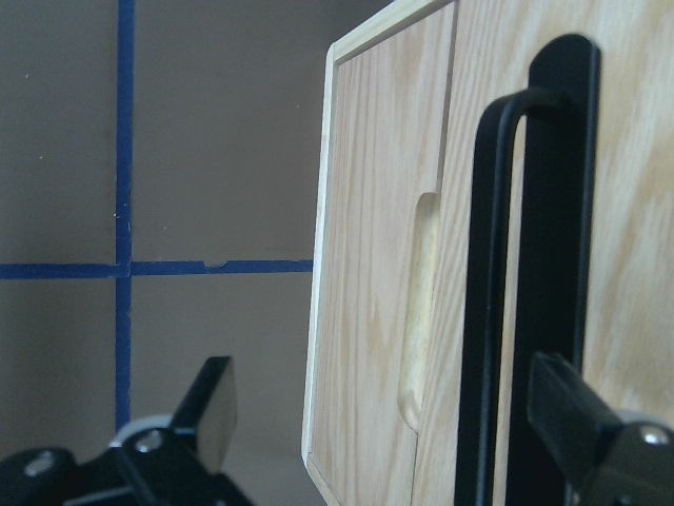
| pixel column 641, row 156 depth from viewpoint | 147 mm |
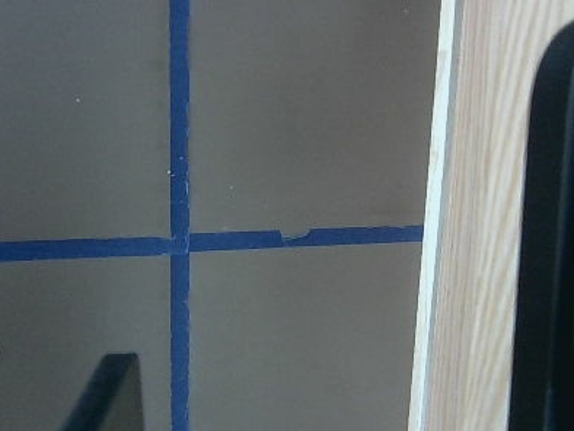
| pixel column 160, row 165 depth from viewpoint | 347 mm |
